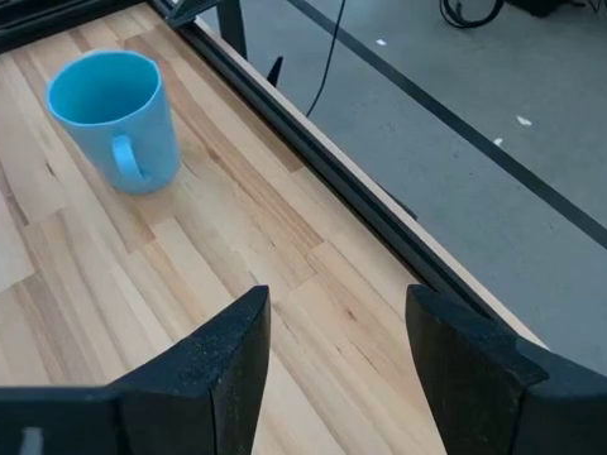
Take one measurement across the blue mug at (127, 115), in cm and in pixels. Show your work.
True size ~ 8.2 cm
Opposite edges: (84, 151), (162, 87)
Apparent size = sqrt((162 - 84)**2 + (151 - 87)**2) = 101 px
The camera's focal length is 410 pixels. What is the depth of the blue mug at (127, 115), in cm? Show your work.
Depth = focal length * true size / apparent size = 410 * 8.2 / 101 = 33.3 cm
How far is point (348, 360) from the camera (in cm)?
31.2
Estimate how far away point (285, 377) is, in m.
0.30
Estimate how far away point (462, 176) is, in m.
1.53
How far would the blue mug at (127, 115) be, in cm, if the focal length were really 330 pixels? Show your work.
Depth = focal length * true size / apparent size = 330 * 8.2 / 101 = 26.8 cm
